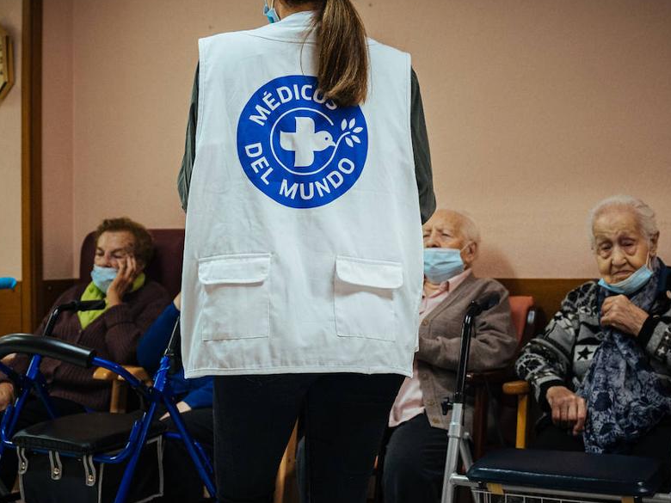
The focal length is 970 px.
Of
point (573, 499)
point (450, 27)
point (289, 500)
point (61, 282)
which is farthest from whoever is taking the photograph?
point (61, 282)

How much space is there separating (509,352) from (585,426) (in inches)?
13.4

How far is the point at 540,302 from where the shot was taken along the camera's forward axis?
330 cm

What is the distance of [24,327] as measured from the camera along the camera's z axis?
3.90 metres

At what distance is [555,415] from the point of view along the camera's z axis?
8.62 feet

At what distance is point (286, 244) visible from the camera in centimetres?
138

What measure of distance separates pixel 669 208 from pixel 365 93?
2.00 meters

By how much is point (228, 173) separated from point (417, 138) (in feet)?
1.06

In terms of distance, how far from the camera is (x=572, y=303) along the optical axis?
2893 millimetres

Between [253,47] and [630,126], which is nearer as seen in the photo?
[253,47]

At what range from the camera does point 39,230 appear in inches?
156

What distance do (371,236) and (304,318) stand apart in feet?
0.52

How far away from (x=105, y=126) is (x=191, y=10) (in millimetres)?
627

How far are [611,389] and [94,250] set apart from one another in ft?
6.63

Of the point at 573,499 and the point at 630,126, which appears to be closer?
the point at 573,499

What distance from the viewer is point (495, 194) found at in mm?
3395

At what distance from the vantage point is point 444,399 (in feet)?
8.94

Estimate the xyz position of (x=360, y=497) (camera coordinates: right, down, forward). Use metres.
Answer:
(0.04, 0.37, 1.47)

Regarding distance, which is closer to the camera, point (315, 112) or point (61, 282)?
point (315, 112)

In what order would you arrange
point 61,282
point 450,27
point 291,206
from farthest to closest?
point 61,282, point 450,27, point 291,206

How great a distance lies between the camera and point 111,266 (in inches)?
134

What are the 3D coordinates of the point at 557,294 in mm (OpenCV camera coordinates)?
(739, 144, 3268)

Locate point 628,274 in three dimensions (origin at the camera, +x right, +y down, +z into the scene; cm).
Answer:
(84, 7, 282)
